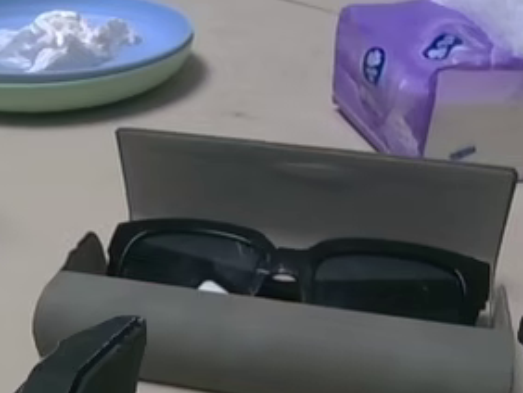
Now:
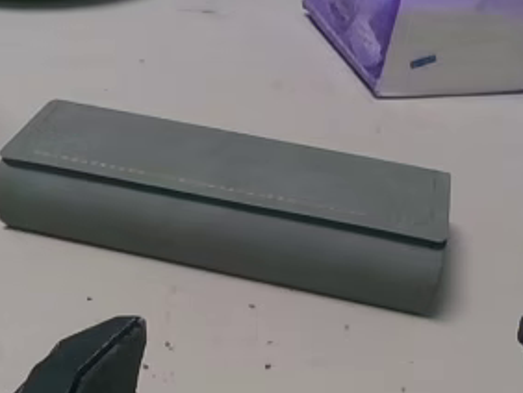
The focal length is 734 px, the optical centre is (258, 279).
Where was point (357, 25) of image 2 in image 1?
[391, 120]
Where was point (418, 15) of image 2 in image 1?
[454, 108]
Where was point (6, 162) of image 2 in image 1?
[46, 291]
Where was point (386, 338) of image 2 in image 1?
out of view
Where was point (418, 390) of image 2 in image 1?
out of view
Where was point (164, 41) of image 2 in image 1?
hidden
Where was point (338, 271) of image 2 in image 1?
out of view
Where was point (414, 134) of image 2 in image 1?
hidden
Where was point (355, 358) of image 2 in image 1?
out of view
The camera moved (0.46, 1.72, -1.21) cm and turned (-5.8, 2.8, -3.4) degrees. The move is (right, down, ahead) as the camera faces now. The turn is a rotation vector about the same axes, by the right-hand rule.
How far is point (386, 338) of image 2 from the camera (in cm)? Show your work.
Same point in image 1: out of view, so can't triangulate
Depth ≈ 23.0 cm
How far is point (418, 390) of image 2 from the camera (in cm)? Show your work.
Same point in image 1: out of view, so can't triangulate
Depth ≈ 21.4 cm
